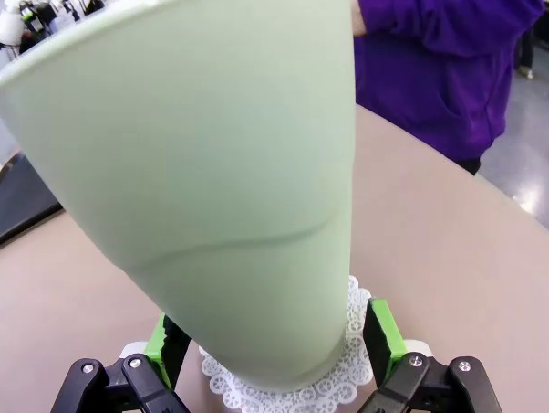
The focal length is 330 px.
Pixel (192, 283) — depth (meters)? Round it.
0.08
Pixel (72, 356) — depth (meters)? Round it.
0.17
Pixel (379, 60) — depth (meters)? Round it.
0.47
Pixel (392, 392) — depth (meters)? Round it.
0.08
Pixel (175, 152) — depth (meters)? Round it.
0.05
Pixel (248, 220) — depth (meters)? Round it.
0.06
Please compute the straight-line distance between pixel (175, 152) and pixel (392, 392). Use meters. Round it.
0.08
Under 0.1m from the camera, pixel (31, 257)? Write 1 for yes and 0 for no.
0
